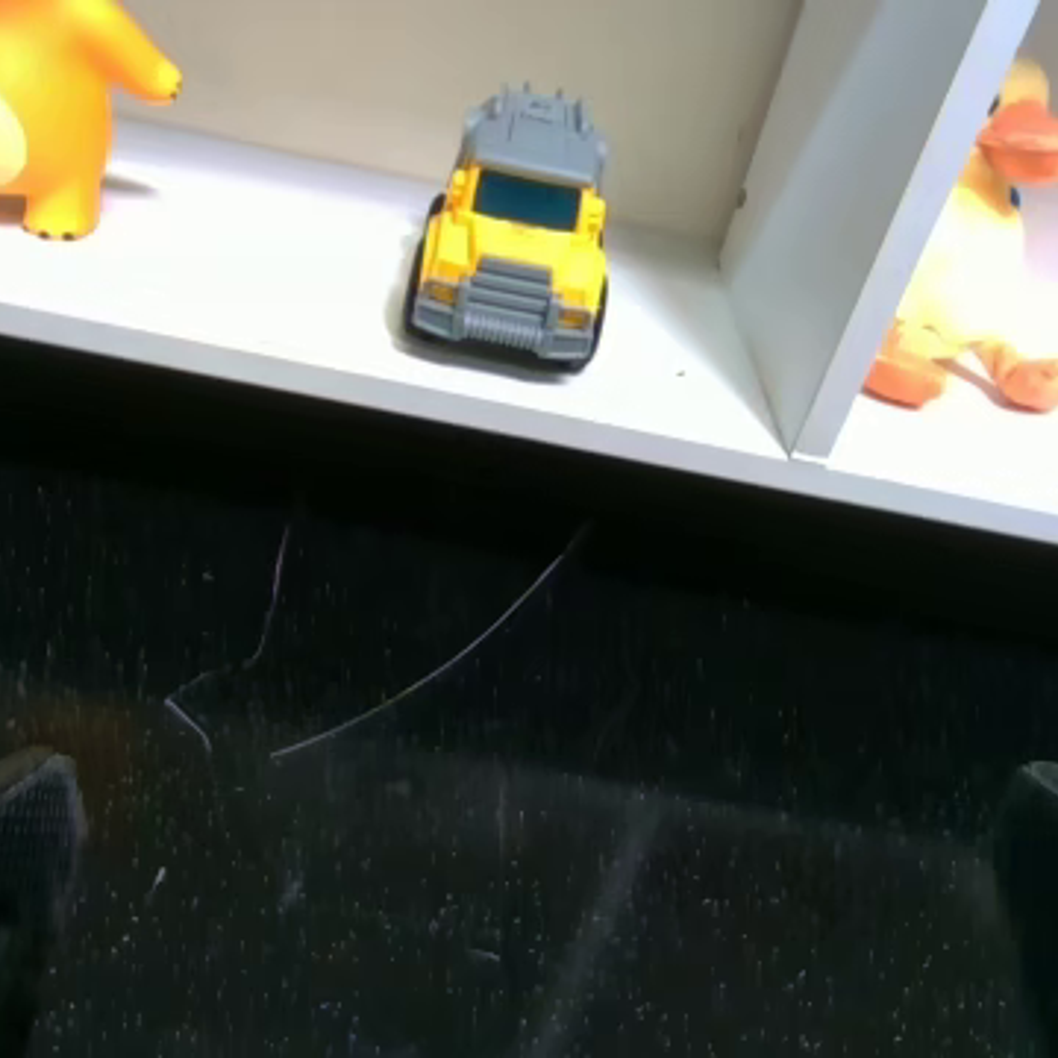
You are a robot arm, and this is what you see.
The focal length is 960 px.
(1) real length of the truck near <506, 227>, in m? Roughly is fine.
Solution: In the real world, the longest dimension of the truck near <506, 227> is about 0.08 meters.
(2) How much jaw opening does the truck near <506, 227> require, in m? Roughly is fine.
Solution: The real-world width of the truck near <506, 227> is close to 0.05 meters.
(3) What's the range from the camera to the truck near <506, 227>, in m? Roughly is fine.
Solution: The camera is separated from the truck near <506, 227> by 0.28 meters.
